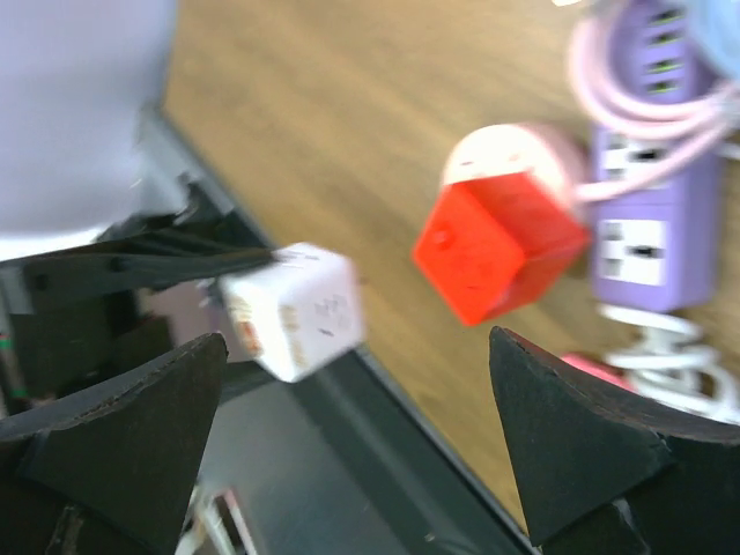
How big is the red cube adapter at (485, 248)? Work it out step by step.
Physical span ≈ 8.1 cm
Endpoints: (441, 295), (541, 190)
Span in the image = sqrt((541 - 441)^2 + (295 - 190)^2) = 145 px
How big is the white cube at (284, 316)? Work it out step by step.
Physical span ≈ 7.7 cm
Endpoints: (240, 338), (358, 281)
Span in the image = sqrt((358 - 240)^2 + (338 - 281)^2) = 131 px
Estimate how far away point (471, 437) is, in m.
0.389
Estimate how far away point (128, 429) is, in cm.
9.3
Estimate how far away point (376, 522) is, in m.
0.494
